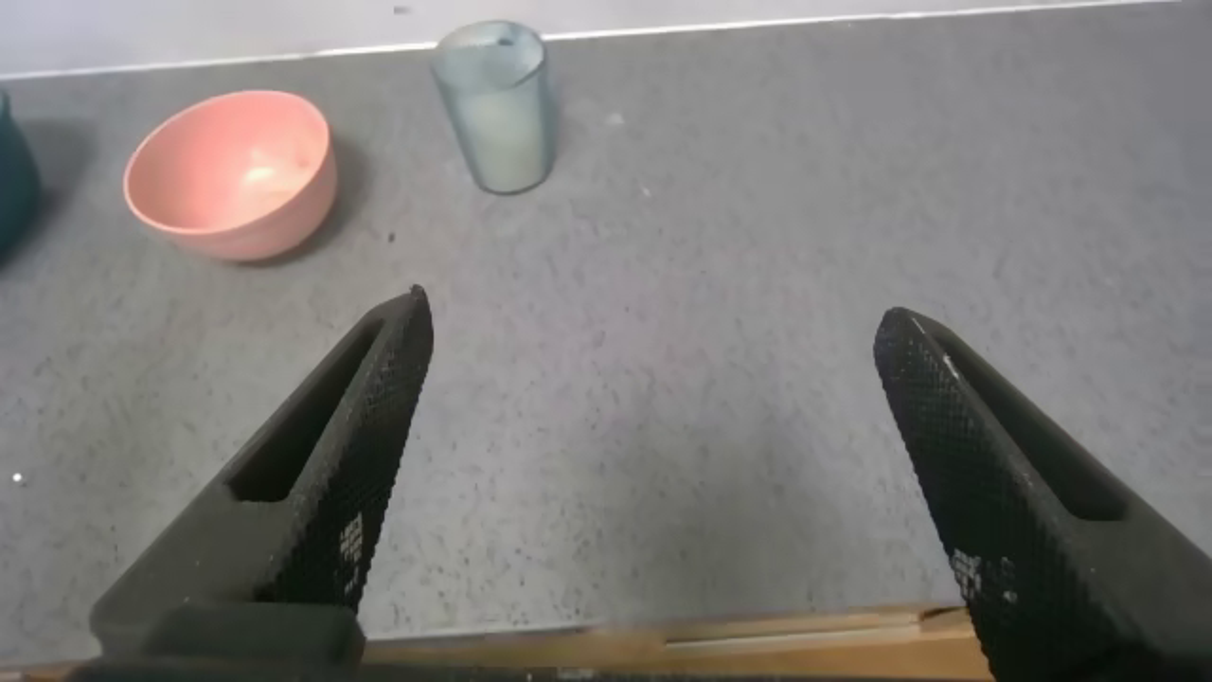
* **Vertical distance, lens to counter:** 377 mm.
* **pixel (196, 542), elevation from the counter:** 307 mm.
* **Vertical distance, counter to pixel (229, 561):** 308 mm.
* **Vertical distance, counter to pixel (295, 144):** 43 mm.
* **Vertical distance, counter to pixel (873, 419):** 0 mm.
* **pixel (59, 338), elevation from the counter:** 0 mm.
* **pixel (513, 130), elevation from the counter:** 67 mm.
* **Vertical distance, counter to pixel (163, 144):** 70 mm.
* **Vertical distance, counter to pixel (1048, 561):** 297 mm.
